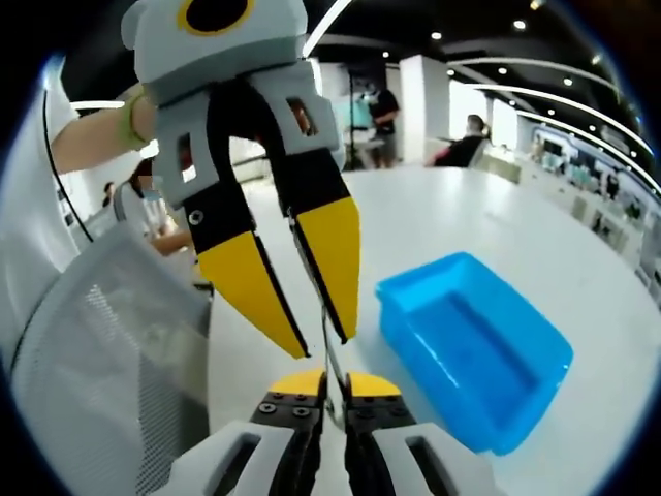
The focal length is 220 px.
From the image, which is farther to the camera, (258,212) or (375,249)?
(258,212)

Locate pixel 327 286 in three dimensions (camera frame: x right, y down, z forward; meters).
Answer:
(-0.002, 0.008, 0.073)

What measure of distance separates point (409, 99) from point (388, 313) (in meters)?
4.02

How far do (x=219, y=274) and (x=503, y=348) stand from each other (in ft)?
0.80

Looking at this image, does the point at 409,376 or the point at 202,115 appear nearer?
the point at 202,115

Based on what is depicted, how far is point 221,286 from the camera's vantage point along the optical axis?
0.07 meters

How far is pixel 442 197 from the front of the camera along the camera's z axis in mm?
501

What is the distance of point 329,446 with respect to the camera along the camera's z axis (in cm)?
11.9

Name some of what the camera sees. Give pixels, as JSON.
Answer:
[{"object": "thin metal tweezers", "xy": [328, 358]}]

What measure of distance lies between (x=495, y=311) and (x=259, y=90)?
0.25m

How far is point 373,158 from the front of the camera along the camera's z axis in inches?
83.01

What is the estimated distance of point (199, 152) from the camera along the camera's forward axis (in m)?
0.06

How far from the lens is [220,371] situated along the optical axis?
171 mm

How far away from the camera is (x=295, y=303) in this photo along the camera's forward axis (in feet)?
0.80

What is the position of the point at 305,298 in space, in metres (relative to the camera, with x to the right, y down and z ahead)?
(-0.032, 0.039, 0.249)

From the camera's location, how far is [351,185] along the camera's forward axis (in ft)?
1.94

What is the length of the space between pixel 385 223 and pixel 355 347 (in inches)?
10.13
